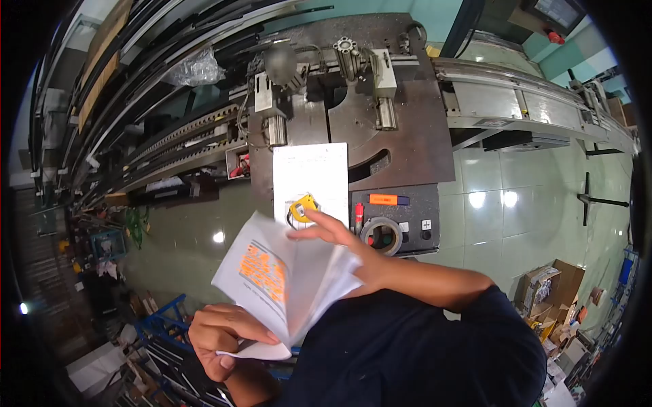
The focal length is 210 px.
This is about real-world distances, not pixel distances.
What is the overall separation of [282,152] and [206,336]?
0.494m

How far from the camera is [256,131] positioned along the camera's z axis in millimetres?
577

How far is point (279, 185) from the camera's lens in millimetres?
571

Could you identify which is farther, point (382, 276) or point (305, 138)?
point (305, 138)

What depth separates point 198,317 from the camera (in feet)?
0.616

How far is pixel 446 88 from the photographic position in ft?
1.812

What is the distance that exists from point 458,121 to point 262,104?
1.900ft

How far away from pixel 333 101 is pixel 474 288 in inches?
26.42

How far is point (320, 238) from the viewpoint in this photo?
30.4 cm

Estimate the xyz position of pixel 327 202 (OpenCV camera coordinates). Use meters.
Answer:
(0.000, -0.007, 0.562)

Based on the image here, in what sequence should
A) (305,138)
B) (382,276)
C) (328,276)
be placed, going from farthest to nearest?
(305,138) → (382,276) → (328,276)

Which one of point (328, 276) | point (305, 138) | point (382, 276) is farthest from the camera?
point (305, 138)

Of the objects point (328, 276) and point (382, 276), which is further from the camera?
point (382, 276)

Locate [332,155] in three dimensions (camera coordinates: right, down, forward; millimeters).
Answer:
(14, -130, 543)

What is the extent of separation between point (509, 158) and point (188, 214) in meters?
3.002

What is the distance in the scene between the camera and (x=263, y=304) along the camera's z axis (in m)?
0.156

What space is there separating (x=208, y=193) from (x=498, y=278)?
8.973 ft

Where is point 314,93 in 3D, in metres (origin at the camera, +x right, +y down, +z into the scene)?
(-0.036, -0.319, 0.540)

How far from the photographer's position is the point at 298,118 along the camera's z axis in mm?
559

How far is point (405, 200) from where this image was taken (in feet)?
1.802

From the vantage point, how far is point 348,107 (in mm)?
534

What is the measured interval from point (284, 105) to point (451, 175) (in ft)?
1.710
